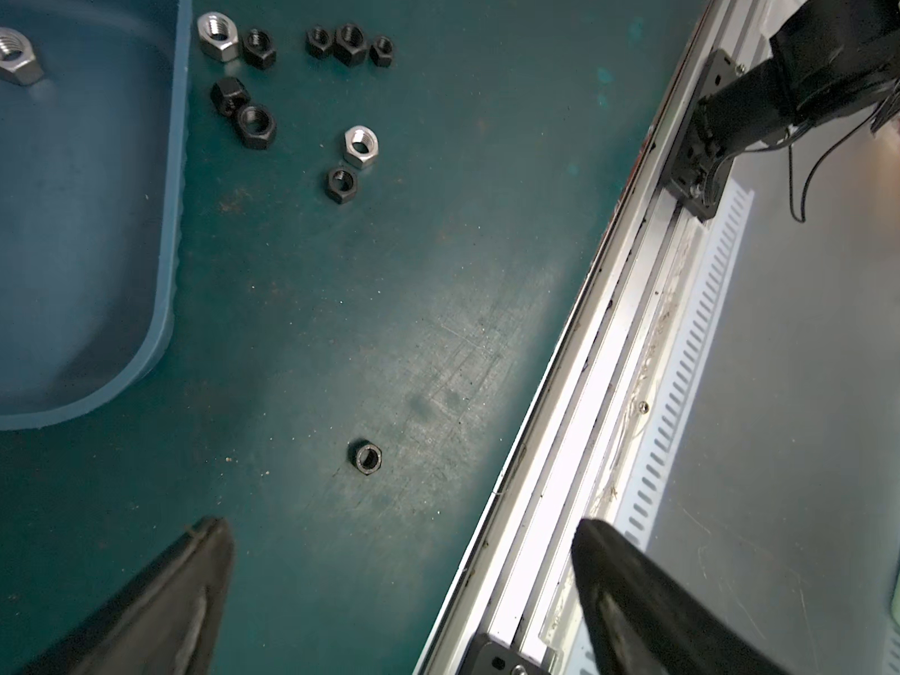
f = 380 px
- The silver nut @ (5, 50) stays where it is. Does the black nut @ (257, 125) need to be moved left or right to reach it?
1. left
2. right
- 1.
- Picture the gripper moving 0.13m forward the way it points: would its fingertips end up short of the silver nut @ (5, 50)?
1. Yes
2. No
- 1.
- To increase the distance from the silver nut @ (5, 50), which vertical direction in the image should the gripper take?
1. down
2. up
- 1.
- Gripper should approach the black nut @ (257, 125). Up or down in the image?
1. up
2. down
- 1.
